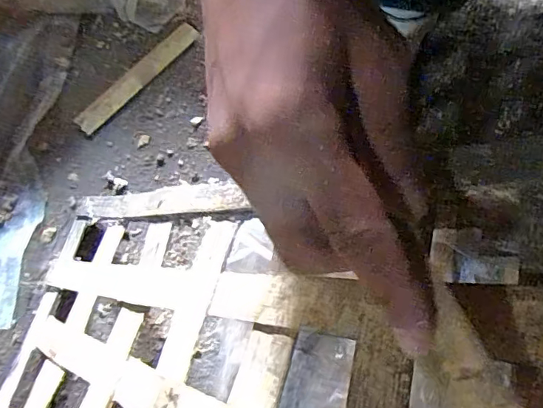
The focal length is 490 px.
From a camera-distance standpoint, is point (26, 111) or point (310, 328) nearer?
point (310, 328)

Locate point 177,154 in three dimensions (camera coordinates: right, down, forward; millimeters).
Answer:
(-98, -55, 526)

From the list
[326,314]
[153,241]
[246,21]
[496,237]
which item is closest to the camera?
[246,21]

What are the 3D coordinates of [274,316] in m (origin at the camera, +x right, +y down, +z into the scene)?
(0.002, 0.056, 0.254)

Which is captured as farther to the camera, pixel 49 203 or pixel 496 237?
pixel 49 203

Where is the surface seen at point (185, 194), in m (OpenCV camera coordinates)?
(-0.062, -0.008, 0.364)

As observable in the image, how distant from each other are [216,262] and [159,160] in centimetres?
24.4

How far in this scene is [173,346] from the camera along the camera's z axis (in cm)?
30.9

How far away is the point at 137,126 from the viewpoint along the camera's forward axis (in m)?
0.531

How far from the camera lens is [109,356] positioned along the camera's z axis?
0.360 meters

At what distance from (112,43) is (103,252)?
0.807ft

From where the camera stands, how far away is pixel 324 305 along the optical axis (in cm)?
23.6

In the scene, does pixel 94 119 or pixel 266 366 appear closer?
pixel 266 366

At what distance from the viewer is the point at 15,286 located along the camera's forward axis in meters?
0.480

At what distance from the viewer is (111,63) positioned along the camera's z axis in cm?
54.7

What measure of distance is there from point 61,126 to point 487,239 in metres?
0.475

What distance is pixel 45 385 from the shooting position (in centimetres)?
40.3

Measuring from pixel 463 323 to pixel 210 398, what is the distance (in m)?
0.153

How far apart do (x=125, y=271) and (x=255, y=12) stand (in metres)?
0.289

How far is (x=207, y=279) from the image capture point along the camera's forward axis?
0.312 m

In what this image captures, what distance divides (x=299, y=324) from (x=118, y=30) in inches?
17.05

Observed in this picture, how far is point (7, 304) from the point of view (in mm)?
475

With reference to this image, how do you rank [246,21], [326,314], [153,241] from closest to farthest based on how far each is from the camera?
1. [246,21]
2. [326,314]
3. [153,241]
